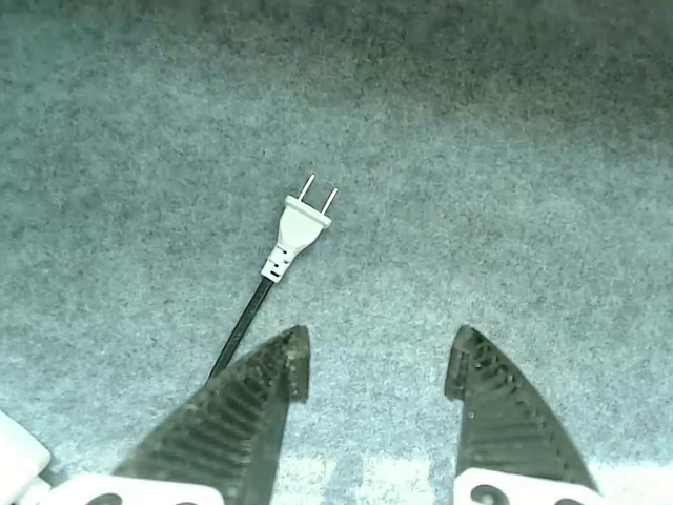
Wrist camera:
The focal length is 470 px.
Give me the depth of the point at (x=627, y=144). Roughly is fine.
about 28 centimetres

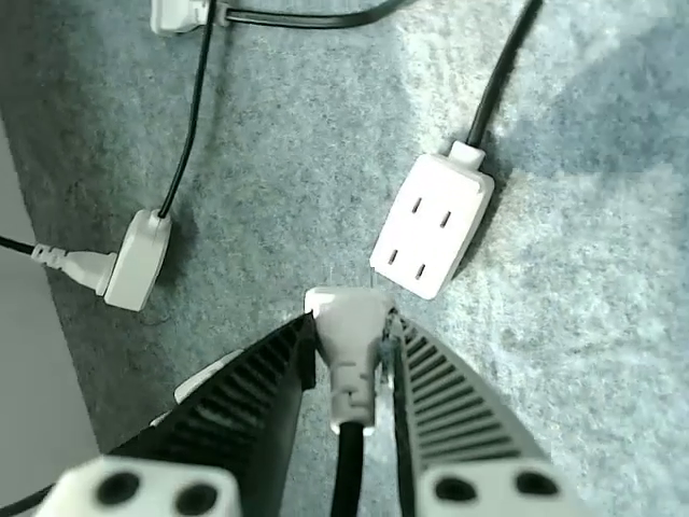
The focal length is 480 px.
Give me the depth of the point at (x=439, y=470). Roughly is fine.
about 8 centimetres

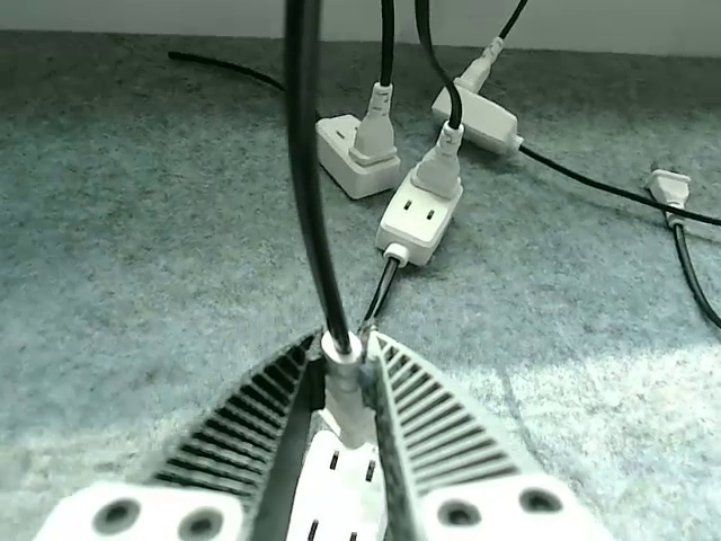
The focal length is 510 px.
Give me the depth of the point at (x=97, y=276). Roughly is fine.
about 21 centimetres

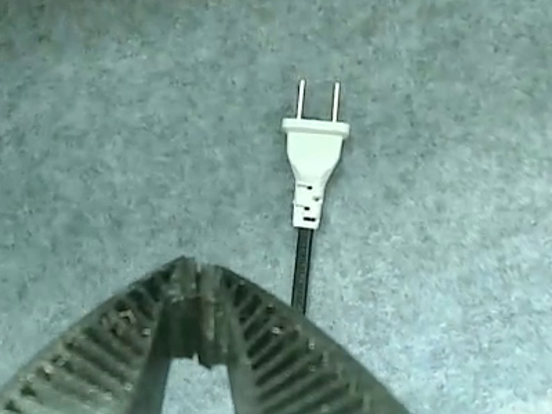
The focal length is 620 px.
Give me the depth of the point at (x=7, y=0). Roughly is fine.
about 24 centimetres

